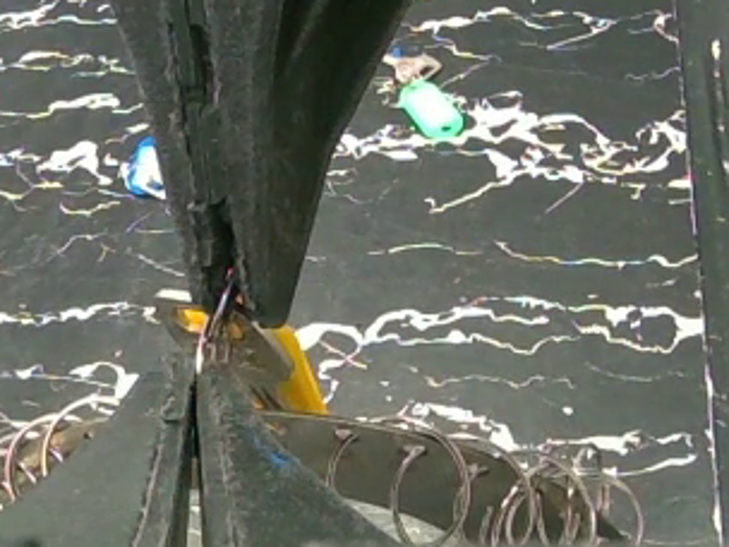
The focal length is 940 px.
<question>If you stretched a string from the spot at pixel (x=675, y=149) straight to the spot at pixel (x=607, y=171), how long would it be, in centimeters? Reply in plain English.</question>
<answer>The estimated distance from the spot at pixel (x=607, y=171) to the spot at pixel (x=675, y=149) is 3.4 centimetres.</answer>
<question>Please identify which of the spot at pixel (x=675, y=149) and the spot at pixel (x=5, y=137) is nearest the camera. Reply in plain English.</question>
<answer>In this photo, of the spot at pixel (x=675, y=149) and the spot at pixel (x=5, y=137), the one closer to the camera is the spot at pixel (x=675, y=149).</answer>
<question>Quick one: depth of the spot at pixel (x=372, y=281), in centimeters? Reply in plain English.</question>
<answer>The z-distance from the camera to the spot at pixel (x=372, y=281) is 46.8 centimetres.</answer>
